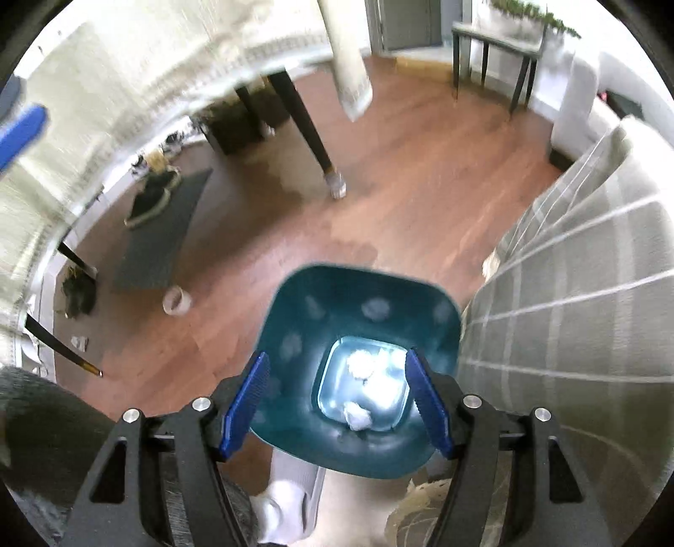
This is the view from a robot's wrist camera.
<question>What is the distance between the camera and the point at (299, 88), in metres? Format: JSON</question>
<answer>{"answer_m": 1.232}</answer>
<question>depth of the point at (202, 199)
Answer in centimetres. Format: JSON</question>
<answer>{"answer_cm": 85.9}</answer>
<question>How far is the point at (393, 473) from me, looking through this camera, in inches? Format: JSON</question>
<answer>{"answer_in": 7.9}</answer>
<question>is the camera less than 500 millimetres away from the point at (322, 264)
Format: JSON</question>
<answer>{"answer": true}</answer>
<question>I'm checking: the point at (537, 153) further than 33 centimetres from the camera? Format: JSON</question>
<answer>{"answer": true}</answer>
